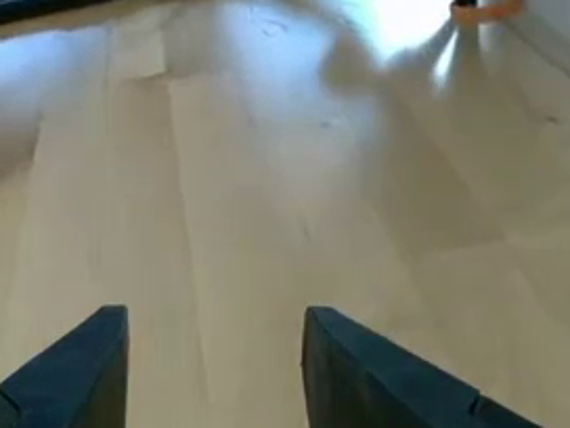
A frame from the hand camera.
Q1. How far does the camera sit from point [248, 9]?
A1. It's roughly 56.6 cm from the lens.

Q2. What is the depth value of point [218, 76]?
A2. Estimated at 47.4 cm.

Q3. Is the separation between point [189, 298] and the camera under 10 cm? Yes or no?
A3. no

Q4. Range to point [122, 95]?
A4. Depth: 46.7 cm.

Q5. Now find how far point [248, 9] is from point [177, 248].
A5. Somewhere around 30.0 cm.

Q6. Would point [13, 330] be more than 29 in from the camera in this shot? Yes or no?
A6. no

